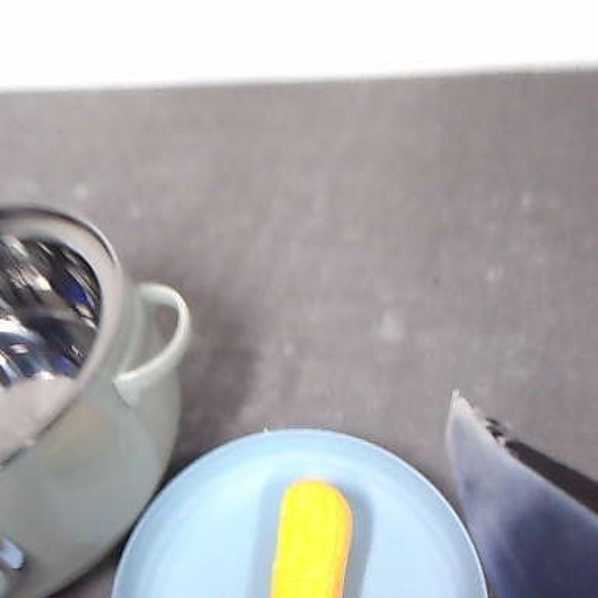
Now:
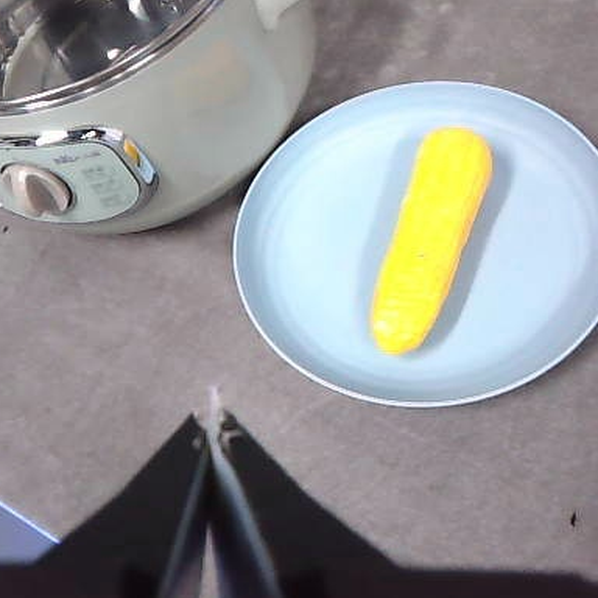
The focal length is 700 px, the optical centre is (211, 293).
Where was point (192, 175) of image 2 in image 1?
[66, 547]
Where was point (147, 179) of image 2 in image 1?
[15, 565]
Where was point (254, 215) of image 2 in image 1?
[130, 587]
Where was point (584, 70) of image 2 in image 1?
[417, 407]
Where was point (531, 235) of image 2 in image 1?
[402, 584]
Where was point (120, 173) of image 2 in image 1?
out of view
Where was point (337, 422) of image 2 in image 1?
out of view
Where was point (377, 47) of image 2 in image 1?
[235, 388]
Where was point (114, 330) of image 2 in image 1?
out of view
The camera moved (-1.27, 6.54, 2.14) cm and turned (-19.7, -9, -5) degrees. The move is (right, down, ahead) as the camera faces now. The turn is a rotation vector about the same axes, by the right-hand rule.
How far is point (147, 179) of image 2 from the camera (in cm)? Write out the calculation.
Same point in image 1: (15, 565)
Lens distortion: small
Without the rotation = (15, 565) rotated by (19.7, 9, 5) degrees = (128, 296)
Shift in y = 296 - 179 = 117 px
Pixels from centre = 296 - 293 = 3 px
Depth = (focal length × move down - pixels from centre × move ahead) / shift = (700 × 6.54 - 3 × 2.14) / 117 = (4578 - 6.42) / 117 = 4571.58 / 117 = 39.1 cm
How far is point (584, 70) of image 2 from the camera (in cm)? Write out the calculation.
Same point in image 1: (417, 407)
Lens distortion: small
Without the rotation = (417, 407) rotated by (19.7, 9, 5) degrees = (543, 187)
Shift in y = 187 - 70 = 117 px
Pixels from centre = 187 - 293 = -106 px
Depth = (focal length × move down - pixels from centre × move ahead) / shift = (700 × 6.54 - (-106) × 2.14) / 117 = (4578 - (-226.84)) / 117 = 4804.84 / 117 = 41.1 cm
